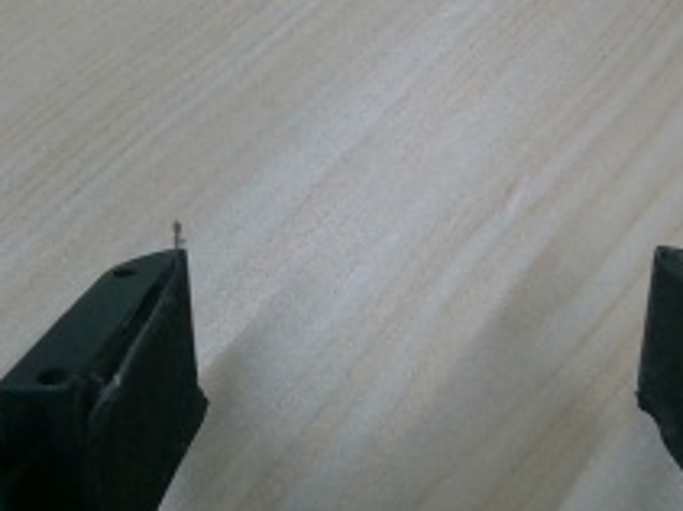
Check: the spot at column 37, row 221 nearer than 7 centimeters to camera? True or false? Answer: False.
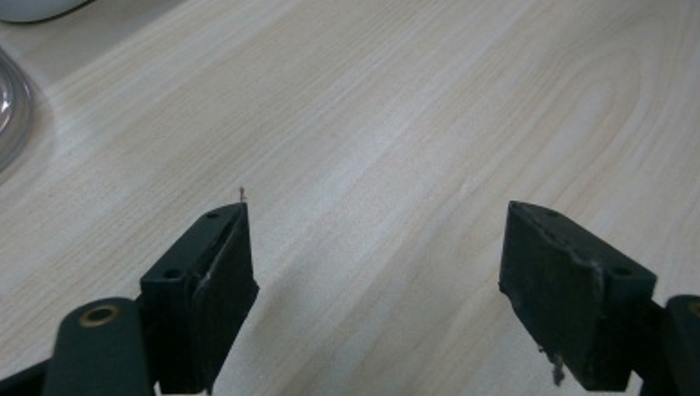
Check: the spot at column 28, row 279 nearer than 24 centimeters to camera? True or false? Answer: True.
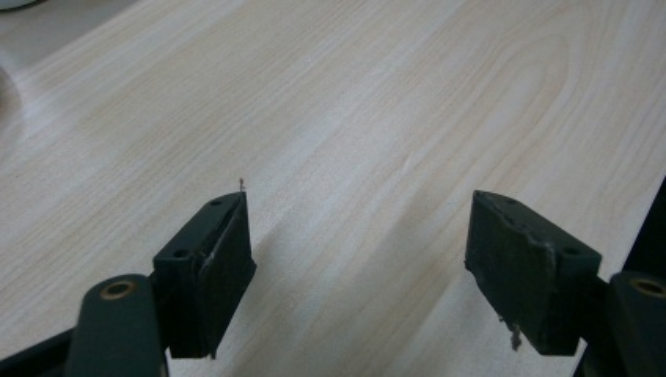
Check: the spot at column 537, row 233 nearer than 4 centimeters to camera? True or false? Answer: False.
